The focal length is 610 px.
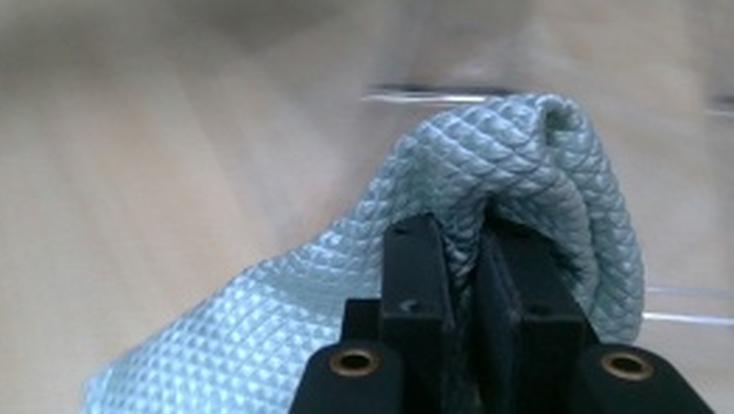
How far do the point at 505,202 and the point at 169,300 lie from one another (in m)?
0.099

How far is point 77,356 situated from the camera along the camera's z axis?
15.1 centimetres

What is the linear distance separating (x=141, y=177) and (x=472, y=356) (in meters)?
0.138

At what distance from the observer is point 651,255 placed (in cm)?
14.5

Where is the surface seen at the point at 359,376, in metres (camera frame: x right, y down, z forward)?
(-0.001, 0.019, 0.066)

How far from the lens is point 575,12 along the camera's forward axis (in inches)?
8.72

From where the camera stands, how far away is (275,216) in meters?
0.173

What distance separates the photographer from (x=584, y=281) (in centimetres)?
9.5

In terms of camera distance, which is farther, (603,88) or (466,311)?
(603,88)

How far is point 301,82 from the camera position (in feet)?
0.707

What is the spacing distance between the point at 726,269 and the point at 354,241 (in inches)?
3.63

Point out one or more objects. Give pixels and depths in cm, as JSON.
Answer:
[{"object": "cloth", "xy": [530, 166], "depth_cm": 9.0}]

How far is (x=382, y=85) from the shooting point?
0.682ft

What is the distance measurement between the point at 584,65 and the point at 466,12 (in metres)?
0.054

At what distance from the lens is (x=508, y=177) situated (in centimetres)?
9.1

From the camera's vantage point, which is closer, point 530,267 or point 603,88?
point 530,267

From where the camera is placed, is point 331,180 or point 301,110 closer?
point 331,180

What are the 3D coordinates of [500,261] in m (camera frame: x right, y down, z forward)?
(0.019, 0.008, 0.085)
